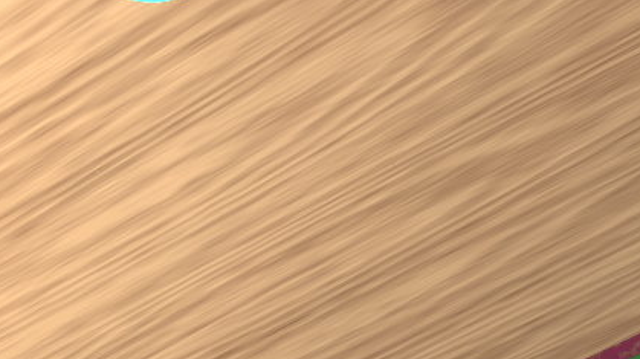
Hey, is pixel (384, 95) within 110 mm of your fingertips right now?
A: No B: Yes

A: No

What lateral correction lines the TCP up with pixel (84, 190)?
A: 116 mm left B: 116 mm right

A: 116 mm left

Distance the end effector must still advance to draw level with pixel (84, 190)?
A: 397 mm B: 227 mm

B: 227 mm

